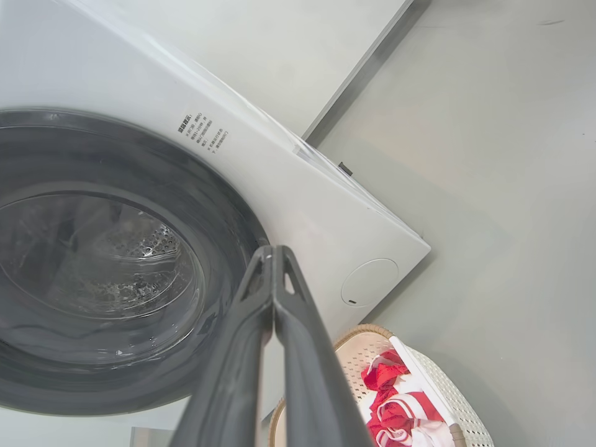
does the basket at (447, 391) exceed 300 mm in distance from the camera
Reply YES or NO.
YES

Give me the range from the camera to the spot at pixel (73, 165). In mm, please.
about 321 mm

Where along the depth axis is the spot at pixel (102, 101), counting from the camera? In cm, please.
about 31.0 cm

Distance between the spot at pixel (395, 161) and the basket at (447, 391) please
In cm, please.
about 57.8 cm

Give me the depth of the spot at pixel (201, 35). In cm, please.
about 87.2 cm

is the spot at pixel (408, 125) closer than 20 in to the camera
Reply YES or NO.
NO

